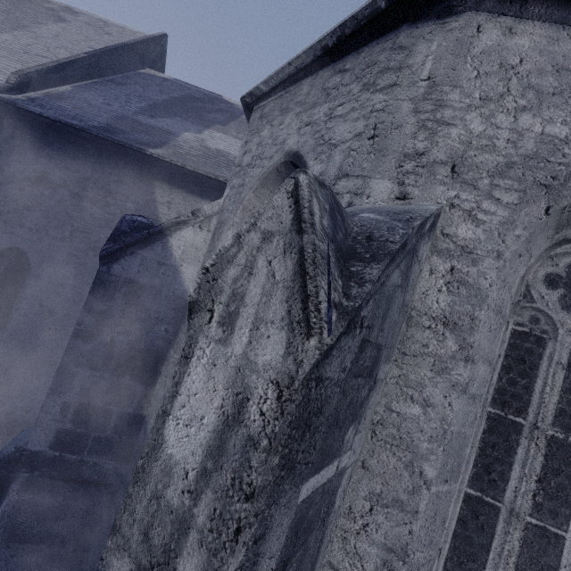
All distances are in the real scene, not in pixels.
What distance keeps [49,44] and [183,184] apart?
698cm

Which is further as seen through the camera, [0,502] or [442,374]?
[0,502]

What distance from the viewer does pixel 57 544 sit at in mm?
3297

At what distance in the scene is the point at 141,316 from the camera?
358 centimetres

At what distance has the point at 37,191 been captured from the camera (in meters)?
6.78

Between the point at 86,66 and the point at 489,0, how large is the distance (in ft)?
35.2

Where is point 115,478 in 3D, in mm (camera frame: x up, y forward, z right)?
(-2312, 3418, -2035)

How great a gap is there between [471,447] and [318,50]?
3.86 meters

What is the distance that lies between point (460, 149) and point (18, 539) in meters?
5.80

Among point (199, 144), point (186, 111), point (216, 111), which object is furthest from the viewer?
point (216, 111)

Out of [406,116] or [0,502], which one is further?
[0,502]

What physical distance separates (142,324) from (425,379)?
3.21 m

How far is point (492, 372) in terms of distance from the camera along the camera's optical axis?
201cm

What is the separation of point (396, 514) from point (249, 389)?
1.58 meters

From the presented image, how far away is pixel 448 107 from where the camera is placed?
6.82 ft

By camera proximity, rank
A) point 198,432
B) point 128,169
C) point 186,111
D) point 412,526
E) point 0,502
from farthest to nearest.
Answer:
point 186,111 > point 128,169 > point 0,502 > point 412,526 > point 198,432

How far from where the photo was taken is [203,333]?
3.56 feet

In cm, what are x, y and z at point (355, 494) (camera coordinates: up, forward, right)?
(-132, 180, 44)

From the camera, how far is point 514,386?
2037 millimetres

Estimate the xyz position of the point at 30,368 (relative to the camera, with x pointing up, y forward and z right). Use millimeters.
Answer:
(-1865, 6453, -5757)

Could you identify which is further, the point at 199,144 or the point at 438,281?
the point at 199,144

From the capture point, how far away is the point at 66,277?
665 cm

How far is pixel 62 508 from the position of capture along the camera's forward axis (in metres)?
3.30
